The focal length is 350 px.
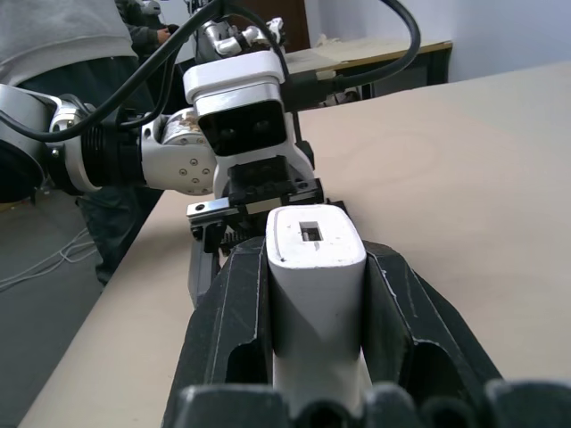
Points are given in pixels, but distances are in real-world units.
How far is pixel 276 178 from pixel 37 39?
921 mm

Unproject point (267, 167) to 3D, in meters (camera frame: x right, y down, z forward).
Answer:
(-0.007, -0.025, 0.190)

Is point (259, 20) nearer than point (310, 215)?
No

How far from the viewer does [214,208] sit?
7.50 inches

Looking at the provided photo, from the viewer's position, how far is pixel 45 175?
0.843 ft

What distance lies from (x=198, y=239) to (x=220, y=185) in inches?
1.54

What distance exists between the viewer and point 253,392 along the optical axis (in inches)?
1.95

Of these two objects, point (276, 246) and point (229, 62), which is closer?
point (276, 246)

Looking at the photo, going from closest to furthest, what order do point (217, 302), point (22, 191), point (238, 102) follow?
point (217, 302), point (238, 102), point (22, 191)

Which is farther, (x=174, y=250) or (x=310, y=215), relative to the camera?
(x=174, y=250)

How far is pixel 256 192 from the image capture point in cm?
18.4

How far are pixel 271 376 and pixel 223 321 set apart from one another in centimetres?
1.6

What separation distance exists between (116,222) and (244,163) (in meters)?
0.803

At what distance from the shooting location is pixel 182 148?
266 mm

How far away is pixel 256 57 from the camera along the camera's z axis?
0.542 feet

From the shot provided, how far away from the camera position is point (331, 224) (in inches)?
3.46

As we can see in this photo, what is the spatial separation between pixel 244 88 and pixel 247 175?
0.046 metres

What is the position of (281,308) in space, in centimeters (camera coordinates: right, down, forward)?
(0.0, 2.1, 7.6)

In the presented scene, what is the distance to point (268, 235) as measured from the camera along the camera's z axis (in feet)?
0.275

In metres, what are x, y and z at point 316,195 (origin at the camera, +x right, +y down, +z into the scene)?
(0.019, -0.010, 0.195)

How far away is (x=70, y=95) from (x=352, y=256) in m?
0.291

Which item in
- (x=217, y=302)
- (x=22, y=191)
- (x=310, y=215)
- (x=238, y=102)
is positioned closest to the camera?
(x=217, y=302)

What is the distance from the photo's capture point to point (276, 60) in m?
0.169
